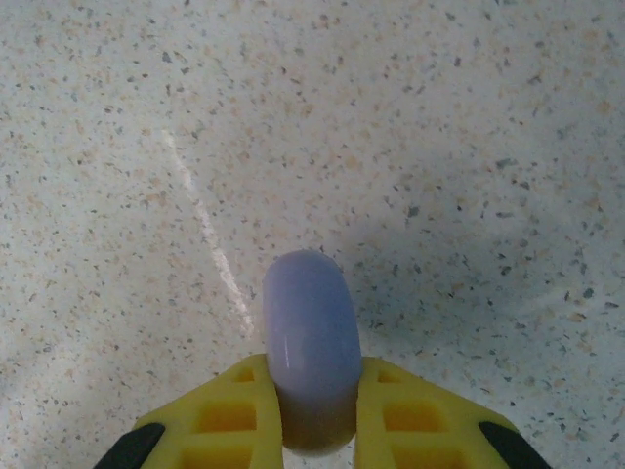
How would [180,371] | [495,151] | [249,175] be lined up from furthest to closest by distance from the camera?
1. [180,371]
2. [249,175]
3. [495,151]

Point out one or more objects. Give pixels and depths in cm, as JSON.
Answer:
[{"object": "lilac case", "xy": [310, 337], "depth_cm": 7.8}]

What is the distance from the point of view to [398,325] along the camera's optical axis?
136mm

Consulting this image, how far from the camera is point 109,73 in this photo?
15.5 centimetres

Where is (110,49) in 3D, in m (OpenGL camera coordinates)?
(-0.082, 0.077, -0.153)

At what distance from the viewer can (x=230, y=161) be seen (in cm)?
14.5

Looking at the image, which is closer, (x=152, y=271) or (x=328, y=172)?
(x=328, y=172)

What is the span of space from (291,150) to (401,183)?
0.134 feet

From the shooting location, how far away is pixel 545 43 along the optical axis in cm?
11.1

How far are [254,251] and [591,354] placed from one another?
0.118 m

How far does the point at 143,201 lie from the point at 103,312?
5.7 cm

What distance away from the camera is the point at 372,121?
0.422 feet

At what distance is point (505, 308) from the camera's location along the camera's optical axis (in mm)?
125

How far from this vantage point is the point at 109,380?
6.99 inches

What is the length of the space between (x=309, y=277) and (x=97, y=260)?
12.7cm

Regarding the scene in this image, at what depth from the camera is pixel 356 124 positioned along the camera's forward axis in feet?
0.427

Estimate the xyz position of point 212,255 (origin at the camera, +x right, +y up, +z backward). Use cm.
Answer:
(-4.1, -0.7, -15.3)

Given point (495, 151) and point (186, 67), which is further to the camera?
point (186, 67)
